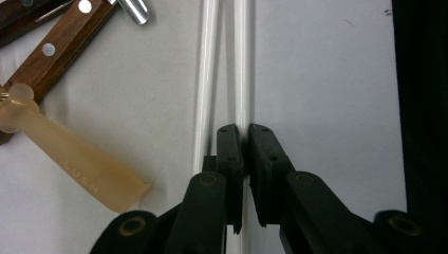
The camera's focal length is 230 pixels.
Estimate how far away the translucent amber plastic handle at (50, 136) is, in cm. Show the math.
True size ≈ 7.6 cm
Opposite edges: (4, 99), (132, 203)
Size in the image = √((132 - 4)² + (203 - 99)²) = 165 px
Depth = focal length · true size / size in the image = 230 · 7.6 / 165 = 10.6 cm
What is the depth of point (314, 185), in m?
0.064
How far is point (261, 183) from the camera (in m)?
0.074
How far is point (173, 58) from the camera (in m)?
0.115
